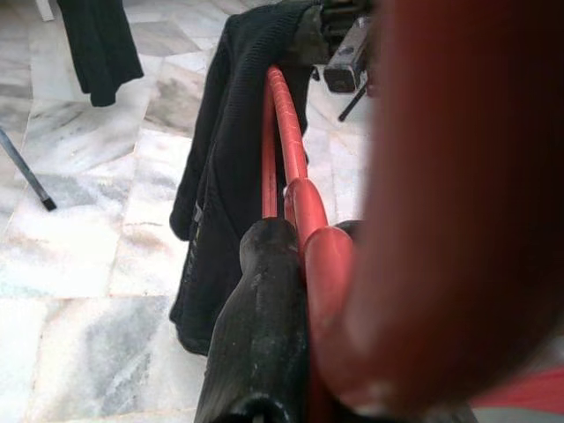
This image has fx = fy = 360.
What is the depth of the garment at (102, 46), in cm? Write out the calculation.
Actual size ≈ 15.0 cm
Endpoints: (72, 55), (132, 38)
Apparent size = √((132 - 72)² + (55 - 38)²) = 62 px
Distance = focal length · actual size / apparent size = 360 · 15.0 / 62 = 87.1 cm
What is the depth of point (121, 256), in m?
0.847
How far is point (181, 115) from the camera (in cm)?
114.6
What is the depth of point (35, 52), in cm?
118.9
